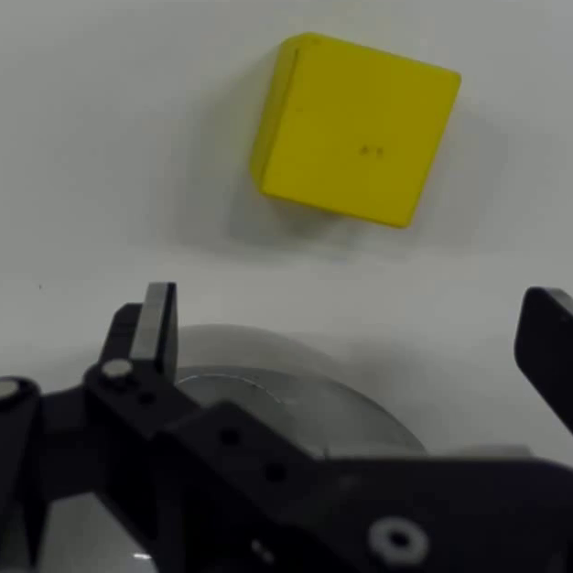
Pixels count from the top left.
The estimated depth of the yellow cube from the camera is 187 millimetres.
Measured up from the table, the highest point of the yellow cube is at 50 millimetres.
